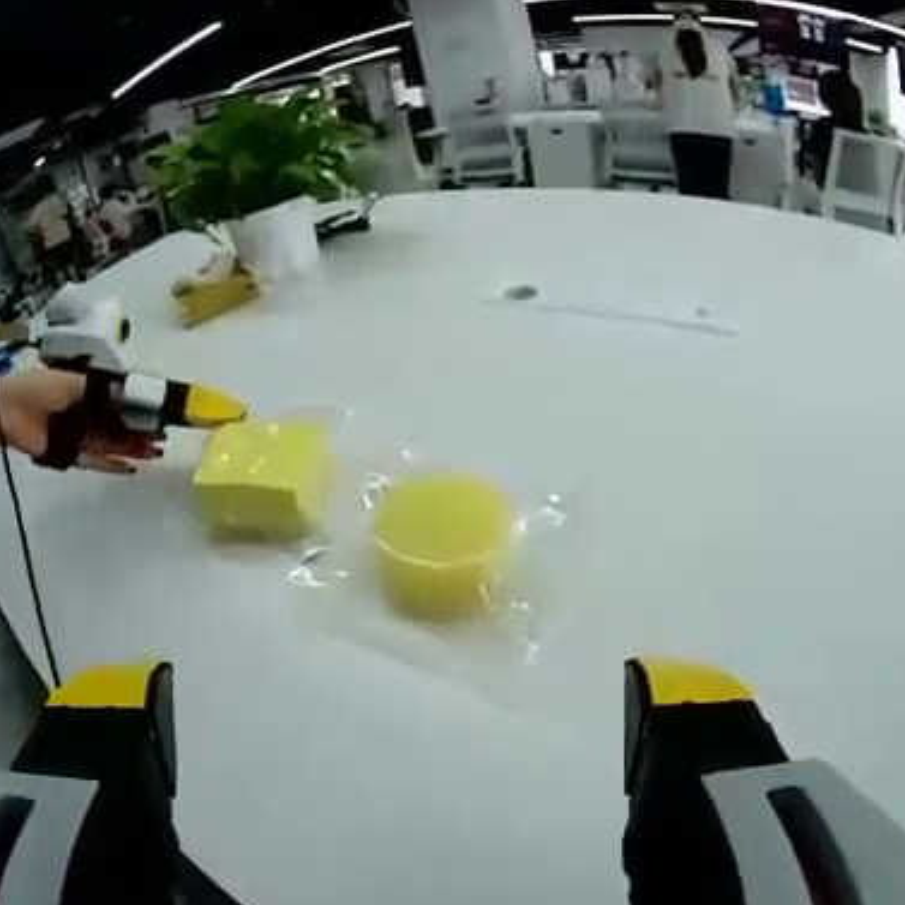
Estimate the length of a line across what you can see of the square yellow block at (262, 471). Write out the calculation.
True span ~ 8.9 cm
Edge pixels: (262, 421), (262, 541)
Span in the image = 541 - 421 = 120 px
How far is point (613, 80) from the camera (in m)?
4.058
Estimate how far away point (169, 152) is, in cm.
68.6
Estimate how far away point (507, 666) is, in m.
0.236
